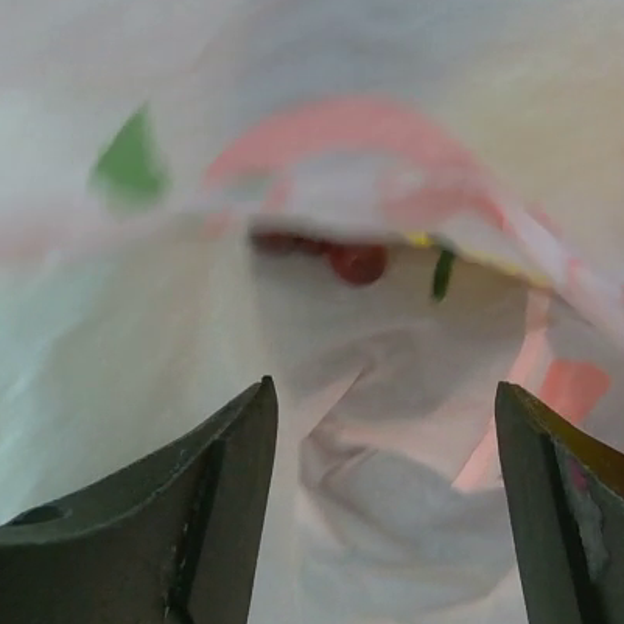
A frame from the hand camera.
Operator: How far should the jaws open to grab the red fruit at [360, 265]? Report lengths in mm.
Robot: Just about 21 millimetres.
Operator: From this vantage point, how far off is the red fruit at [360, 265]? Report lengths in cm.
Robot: About 23.1 centimetres from the camera.
